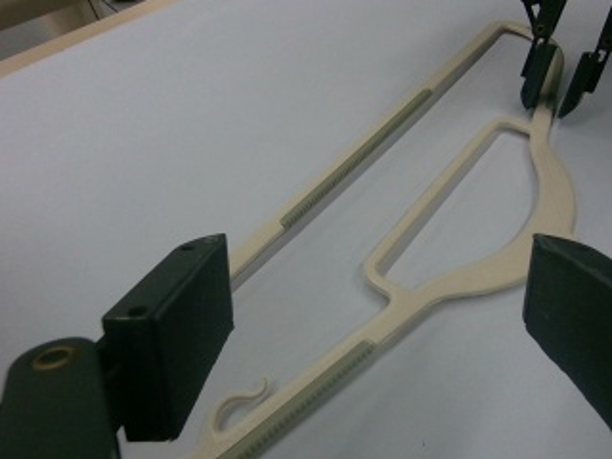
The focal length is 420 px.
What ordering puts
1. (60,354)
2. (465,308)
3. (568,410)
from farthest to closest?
1. (465,308)
2. (568,410)
3. (60,354)

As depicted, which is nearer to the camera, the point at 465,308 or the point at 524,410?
the point at 524,410

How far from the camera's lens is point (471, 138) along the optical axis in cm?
25.8

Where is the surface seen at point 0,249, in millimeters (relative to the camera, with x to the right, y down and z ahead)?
(-165, 11, 241)

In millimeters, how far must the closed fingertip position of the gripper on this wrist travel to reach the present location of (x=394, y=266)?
92

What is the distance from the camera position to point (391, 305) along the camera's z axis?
0.188 metres

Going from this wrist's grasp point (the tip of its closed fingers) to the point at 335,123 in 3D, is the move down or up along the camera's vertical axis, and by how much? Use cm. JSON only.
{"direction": "up", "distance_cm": 8.1}

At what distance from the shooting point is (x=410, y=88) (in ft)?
0.993

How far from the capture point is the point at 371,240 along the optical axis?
21.3 centimetres

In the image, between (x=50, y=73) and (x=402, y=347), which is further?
(x=50, y=73)

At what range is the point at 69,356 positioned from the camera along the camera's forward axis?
6.6cm

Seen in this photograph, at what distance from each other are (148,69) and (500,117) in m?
0.286

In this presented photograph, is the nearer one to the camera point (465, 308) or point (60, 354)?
point (60, 354)

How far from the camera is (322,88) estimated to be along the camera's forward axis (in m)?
0.315

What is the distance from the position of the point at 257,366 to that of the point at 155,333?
114 mm

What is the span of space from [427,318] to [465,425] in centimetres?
4.6

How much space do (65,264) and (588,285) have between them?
0.770 ft

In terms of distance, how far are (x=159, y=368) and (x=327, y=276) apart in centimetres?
13.5

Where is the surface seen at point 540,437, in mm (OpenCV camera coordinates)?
(87, 77, 145)

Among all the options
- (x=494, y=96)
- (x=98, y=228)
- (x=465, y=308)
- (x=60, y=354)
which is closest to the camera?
(x=60, y=354)

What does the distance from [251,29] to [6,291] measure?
29.9 cm

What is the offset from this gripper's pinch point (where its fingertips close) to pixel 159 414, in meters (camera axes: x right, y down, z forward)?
(-0.045, 0.024, -0.039)

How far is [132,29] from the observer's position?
0.421m

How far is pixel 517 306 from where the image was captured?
0.179 metres

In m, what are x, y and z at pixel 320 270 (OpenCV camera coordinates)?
(0.008, 0.020, 0.204)

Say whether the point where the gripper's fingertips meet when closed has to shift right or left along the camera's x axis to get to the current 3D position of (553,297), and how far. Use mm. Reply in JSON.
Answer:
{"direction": "right", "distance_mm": 34}

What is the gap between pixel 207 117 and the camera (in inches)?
12.03
